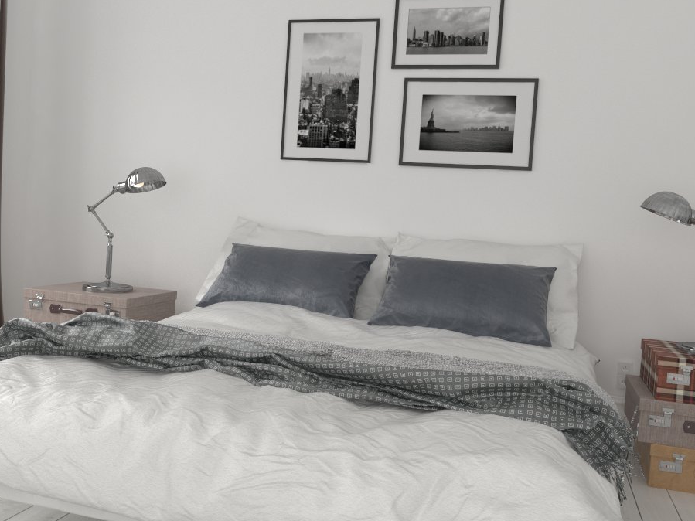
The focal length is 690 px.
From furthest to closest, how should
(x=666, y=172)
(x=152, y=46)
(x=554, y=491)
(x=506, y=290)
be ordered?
(x=152, y=46)
(x=666, y=172)
(x=506, y=290)
(x=554, y=491)

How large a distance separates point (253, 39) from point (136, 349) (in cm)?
245

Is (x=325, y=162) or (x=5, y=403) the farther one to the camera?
(x=325, y=162)

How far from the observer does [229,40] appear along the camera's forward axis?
13.5 feet

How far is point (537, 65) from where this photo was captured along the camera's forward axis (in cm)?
363

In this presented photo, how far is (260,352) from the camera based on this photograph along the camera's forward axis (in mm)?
2138

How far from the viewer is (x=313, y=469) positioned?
1.58 m

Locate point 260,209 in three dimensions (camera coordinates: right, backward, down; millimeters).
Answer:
(-518, -4089, -303)

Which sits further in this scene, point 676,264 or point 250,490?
point 676,264

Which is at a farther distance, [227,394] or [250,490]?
[227,394]

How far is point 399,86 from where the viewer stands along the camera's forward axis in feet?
12.6

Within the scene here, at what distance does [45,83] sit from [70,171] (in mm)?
610

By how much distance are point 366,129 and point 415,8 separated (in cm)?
71

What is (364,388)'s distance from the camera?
2004 millimetres

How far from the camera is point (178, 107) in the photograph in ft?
13.8

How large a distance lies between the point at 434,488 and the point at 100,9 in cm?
393

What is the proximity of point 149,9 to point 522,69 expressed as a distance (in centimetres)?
231

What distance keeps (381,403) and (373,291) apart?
60.9 inches

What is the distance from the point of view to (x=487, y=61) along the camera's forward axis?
12.1 ft

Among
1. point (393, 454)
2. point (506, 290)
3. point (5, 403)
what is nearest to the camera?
point (393, 454)

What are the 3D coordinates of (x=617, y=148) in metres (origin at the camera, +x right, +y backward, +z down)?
(1.39, -3.54, -0.58)

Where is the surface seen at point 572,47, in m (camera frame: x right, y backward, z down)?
(1.17, -3.58, -1.11)

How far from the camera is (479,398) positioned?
1908 mm
